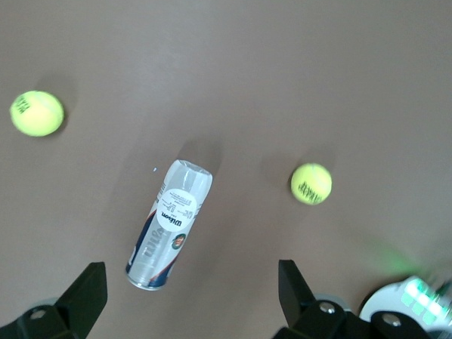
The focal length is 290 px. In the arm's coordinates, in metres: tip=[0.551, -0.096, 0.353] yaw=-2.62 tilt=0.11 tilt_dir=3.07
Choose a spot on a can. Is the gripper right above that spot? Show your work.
Can: pixel (187, 182)
Going straight down, the gripper lands at: (185, 161)
Error right in the picture: about 0.001 m
Error up in the picture: about -0.028 m
Picture right, in the arm's axes = (cos(yaw), sin(yaw)) = (cos(-2.62), sin(-2.62)) = (-0.867, -0.498)
Picture up, in the arm's axes = (-sin(yaw), cos(yaw)) = (0.498, -0.867)
Move = error right * picture right + error up * picture up = 0.001 * (-0.867, -0.498) + (-0.028) * (0.498, -0.867) = (-0.015, 0.024) m
New position = tip + move = (0.551, -0.096) + (-0.015, 0.024) = (0.536, -0.072) m
Distance to move = sqrt((-0.015)^2 + 0.024^2) = 0.028 m
Lined up (within 0.02 m)? 0.028 >= 0.02, so no
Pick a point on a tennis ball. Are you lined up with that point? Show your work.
Tennis ball: pixel (36, 112)
Going straight down, the gripper lands at: (185, 161)
Error right in the picture: about -0.213 m
Error up in the picture: about 0.084 m
Picture right, in the arm's axes = (cos(yaw), sin(yaw)) = (cos(-2.62), sin(-2.62)) = (-0.867, -0.498)
Picture up, in the arm's axes = (-sin(yaw), cos(yaw)) = (0.498, -0.867)
Move = error right * picture right + error up * picture up = -0.213 * (-0.867, -0.498) + 0.084 * (0.498, -0.867) = (0.227, 0.033) m
New position = tip + move = (0.551, -0.096) + (0.227, 0.033) = (0.778, -0.063) m
Distance to move = sqrt(0.227^2 + 0.033^2) = 0.229 m
Lined up (within 0.02 m)? 0.229 >= 0.02, so no
